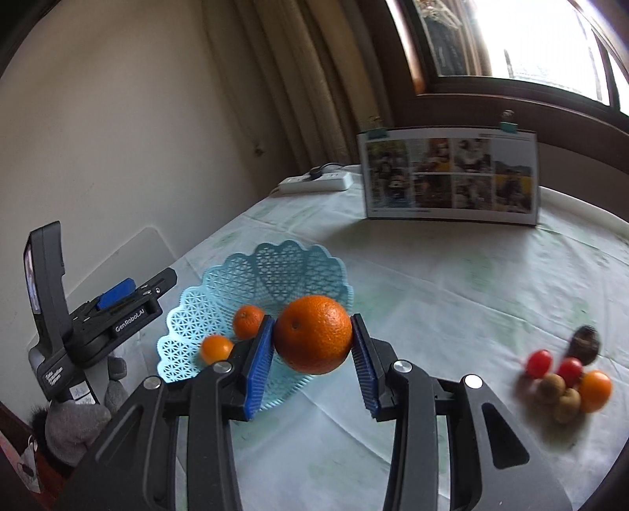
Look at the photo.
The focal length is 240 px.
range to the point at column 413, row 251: 29.9 centimeters
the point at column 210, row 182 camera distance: 77.0 centimeters
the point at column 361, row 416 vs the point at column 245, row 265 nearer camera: The point at column 361, row 416
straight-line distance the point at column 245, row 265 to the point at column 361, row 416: 22.9 centimeters
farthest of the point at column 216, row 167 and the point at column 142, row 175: The point at column 216, row 167
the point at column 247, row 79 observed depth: 69.9 centimeters
